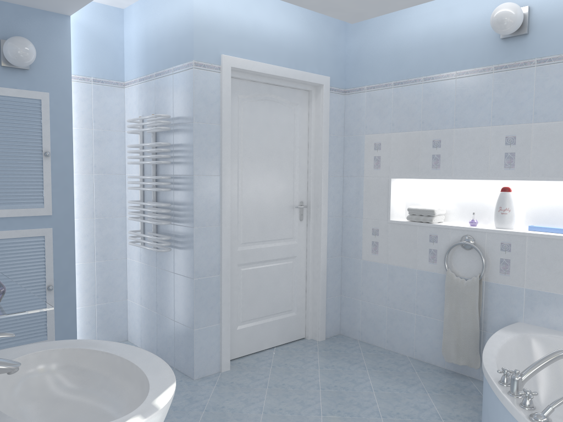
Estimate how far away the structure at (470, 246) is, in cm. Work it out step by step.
Opposite edges: (450, 246), (480, 279)
Real size ≈ 29.7 cm
Size in pixels = √((480 - 450)² + (279 - 246)²) = 45 px
Focal length ≈ 490 px
Distance from the camera = focal length × real size / size in pixels = 490 × 29.7 / 45 = 323.4 cm
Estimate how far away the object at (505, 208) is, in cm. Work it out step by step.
Opposite edges: (506, 186), (503, 229)
Real size ≈ 27.5 cm
Size in pixels = √((506 - 503)² + (229 - 186)²) = 43 px
Distance from the camera = focal length × real size / size in pixels = 490 × 27.5 / 43 = 313.4 cm
